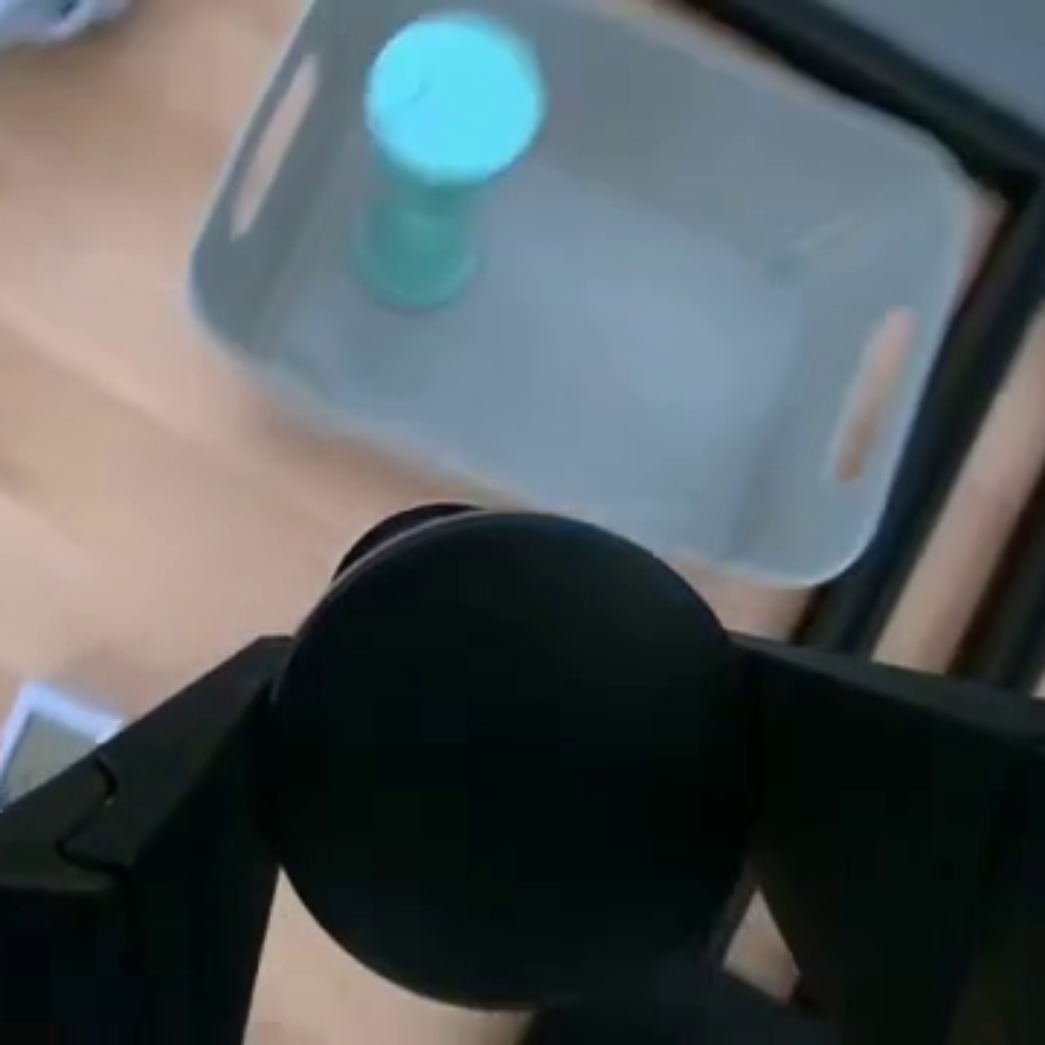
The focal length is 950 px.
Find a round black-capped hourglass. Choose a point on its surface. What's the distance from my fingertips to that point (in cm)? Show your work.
Where the fingertips would meet: pixel (509, 680), depth ≈ 10.9 cm
Round black-capped hourglass: pixel (509, 761), depth ≈ 8.6 cm
Forward = object depth - fingertip depth = 8.6 - 10.9 = -2.3 cm
Right of the fingertips ≈ -0.2 cm
Down from the fingertips ≈ 0.3 cm
Total distance = sqrt(forward^2 + right^2 + down^2) = sqrt((-2.3)^2 + (-0.2)^2 + 0.3^2) = 2.3 cm
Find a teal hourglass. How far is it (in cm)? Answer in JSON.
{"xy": [436, 158], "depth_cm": 23.3}
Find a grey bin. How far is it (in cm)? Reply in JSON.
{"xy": [654, 349], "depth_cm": 33.7}
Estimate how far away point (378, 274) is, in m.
0.314
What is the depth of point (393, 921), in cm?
8.6
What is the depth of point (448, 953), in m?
0.086
